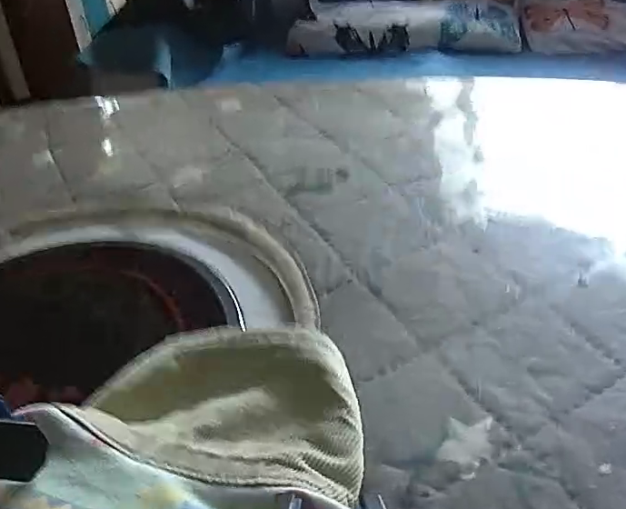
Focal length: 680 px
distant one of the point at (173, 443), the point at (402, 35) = the point at (402, 35)
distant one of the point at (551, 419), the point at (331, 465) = the point at (551, 419)
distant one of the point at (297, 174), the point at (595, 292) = the point at (297, 174)
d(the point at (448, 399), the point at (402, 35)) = 148.0 cm
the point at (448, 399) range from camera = 22.1 cm
